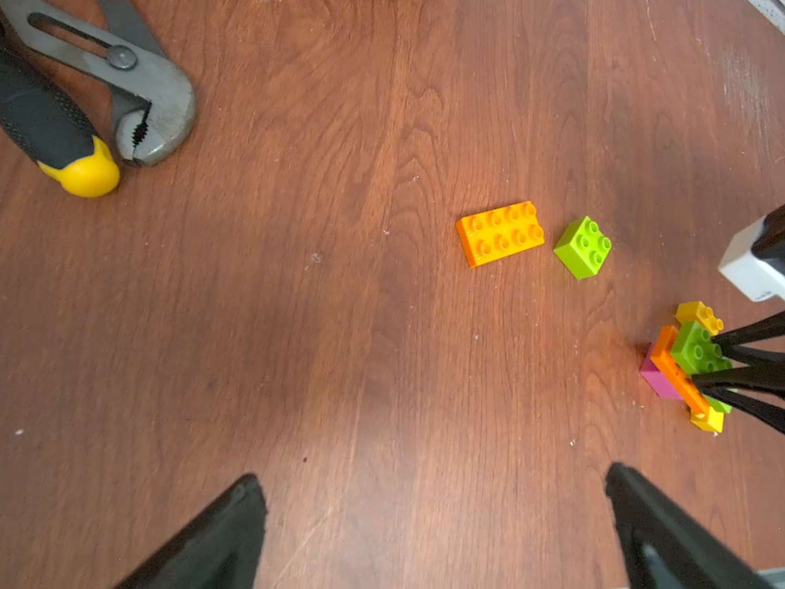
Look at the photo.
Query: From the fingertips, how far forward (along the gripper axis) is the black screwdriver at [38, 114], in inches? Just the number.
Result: 3.8
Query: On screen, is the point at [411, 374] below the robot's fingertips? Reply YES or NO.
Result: NO
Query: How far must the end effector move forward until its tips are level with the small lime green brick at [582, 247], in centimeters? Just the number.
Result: 18.9
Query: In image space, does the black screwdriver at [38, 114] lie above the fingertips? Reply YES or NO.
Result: YES
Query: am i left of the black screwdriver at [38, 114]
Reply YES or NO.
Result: NO
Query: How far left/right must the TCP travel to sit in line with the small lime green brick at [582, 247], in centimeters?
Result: 10.7 to the right
